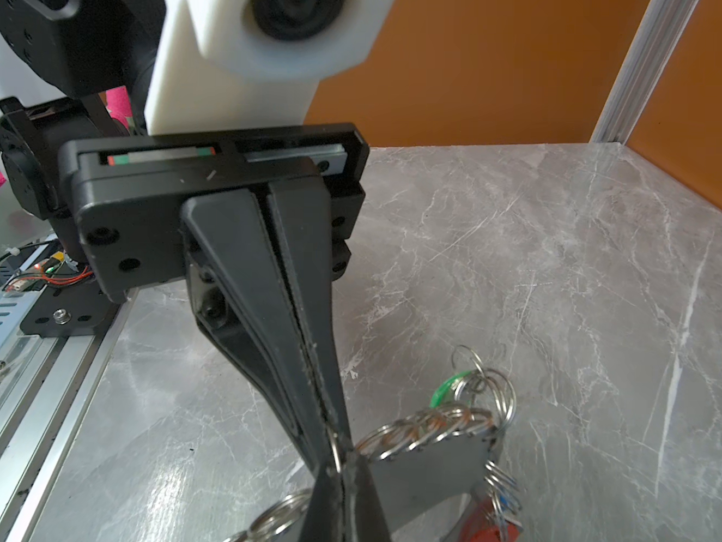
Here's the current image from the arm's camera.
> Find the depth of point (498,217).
466 mm
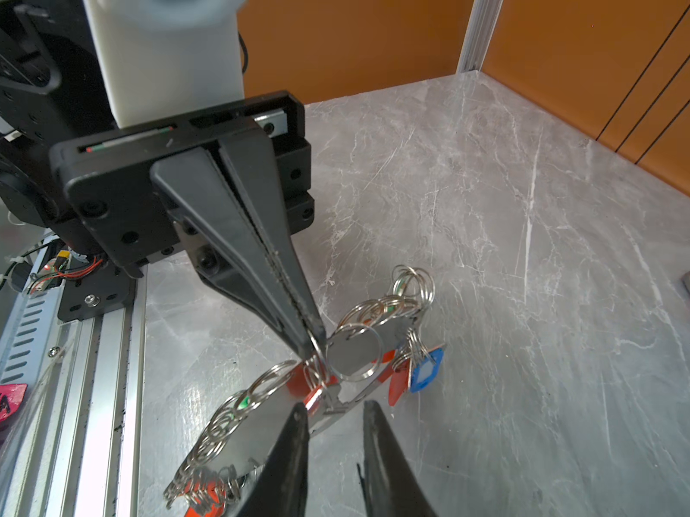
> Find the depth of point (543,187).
427 mm
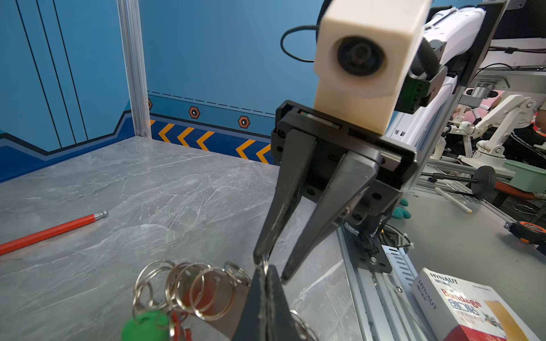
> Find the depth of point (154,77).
702 mm
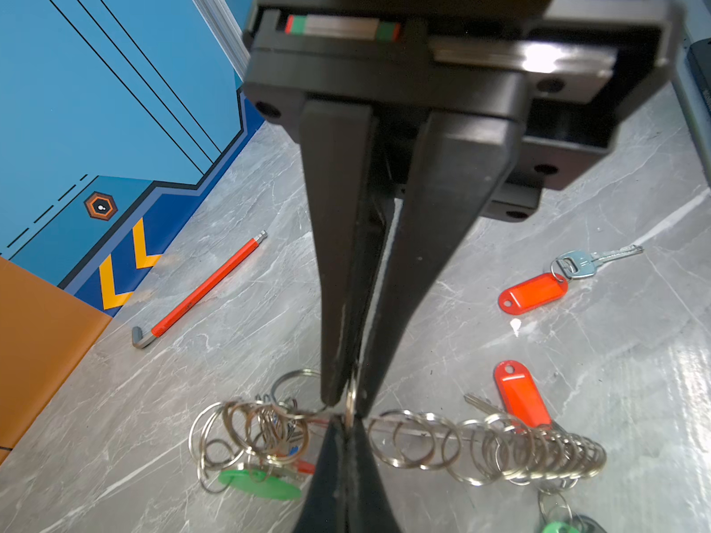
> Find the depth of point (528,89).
69 mm
